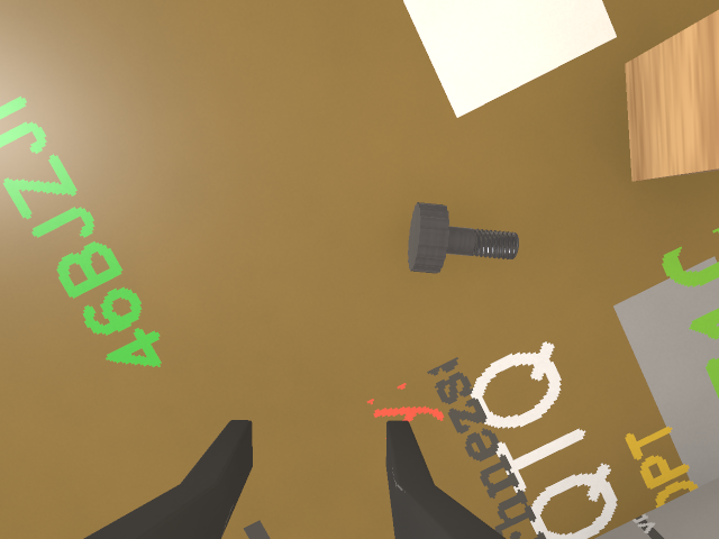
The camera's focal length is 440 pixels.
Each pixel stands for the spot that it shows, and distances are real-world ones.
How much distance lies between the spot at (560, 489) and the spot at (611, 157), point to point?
The spot at (560, 489) and the spot at (611, 157) are 10.5 cm apart.

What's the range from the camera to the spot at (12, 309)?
The camera is separated from the spot at (12, 309) by 13.0 cm.

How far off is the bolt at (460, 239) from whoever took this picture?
The photo places the bolt at (460, 239) at a depth of 11.8 cm.

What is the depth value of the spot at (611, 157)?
The spot at (611, 157) has a depth from the camera of 13.0 cm.

